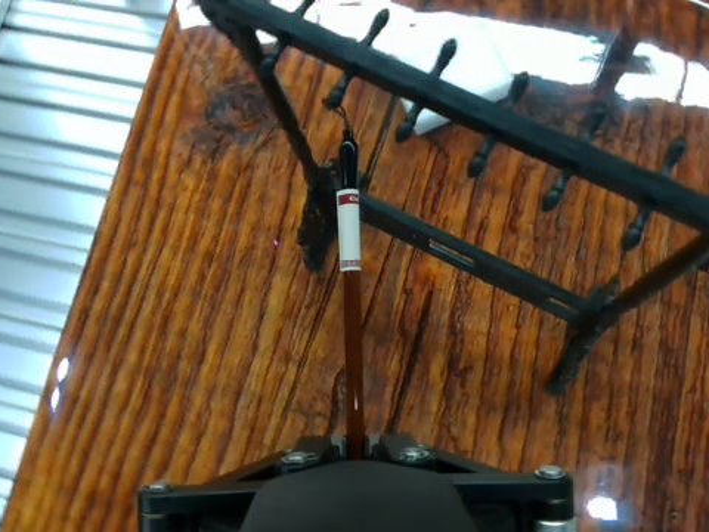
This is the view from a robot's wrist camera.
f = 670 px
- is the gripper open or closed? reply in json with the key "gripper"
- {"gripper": "closed"}
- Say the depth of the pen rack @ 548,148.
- Depth: 28.3 cm.
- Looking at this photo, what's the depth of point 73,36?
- Roughly 75.9 cm.
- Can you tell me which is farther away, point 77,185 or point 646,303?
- Point 77,185 is more distant.
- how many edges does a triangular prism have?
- a triangular prism has nine edges.
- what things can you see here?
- there's a black rack with pegs, a thin brown stick-like brush with a white label, a white object at the back, a glossy wooden table and a black gripper.
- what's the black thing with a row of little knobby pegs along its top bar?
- it's a rack for hanging things like brushes or pens.
